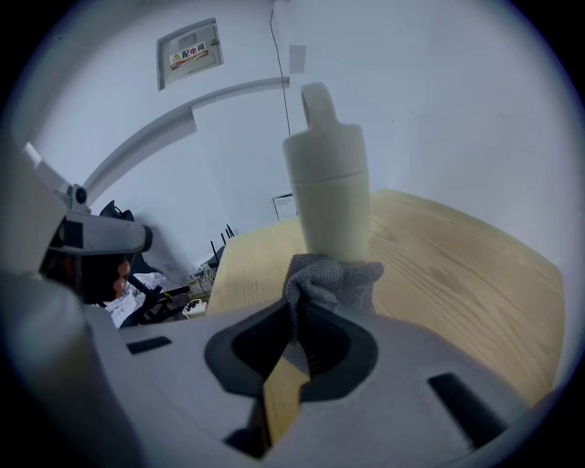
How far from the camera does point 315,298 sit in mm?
97

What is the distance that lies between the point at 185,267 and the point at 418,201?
67.69 inches

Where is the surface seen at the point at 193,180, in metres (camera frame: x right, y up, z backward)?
(-0.753, 0.376, -0.869)

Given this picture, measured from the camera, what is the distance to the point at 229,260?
29.9 centimetres

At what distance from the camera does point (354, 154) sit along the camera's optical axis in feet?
0.226

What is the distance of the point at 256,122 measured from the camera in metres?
0.740

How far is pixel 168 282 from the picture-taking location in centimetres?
115.8

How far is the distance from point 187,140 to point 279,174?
2.394ft

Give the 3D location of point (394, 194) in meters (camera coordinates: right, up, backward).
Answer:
(0.346, 0.124, -0.402)

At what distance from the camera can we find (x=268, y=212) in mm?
1034

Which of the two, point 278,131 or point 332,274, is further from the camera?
point 278,131

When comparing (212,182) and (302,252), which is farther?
(212,182)

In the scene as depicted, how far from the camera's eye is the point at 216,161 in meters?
0.788

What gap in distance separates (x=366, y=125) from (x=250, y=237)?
59.7 centimetres

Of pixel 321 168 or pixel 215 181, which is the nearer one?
pixel 321 168

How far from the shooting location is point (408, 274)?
155mm

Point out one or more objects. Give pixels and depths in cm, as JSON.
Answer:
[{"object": "drink container", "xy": [334, 196], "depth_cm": 8.0}, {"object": "bunched grey cloth", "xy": [334, 280], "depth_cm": 10.2}]

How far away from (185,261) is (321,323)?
1512mm
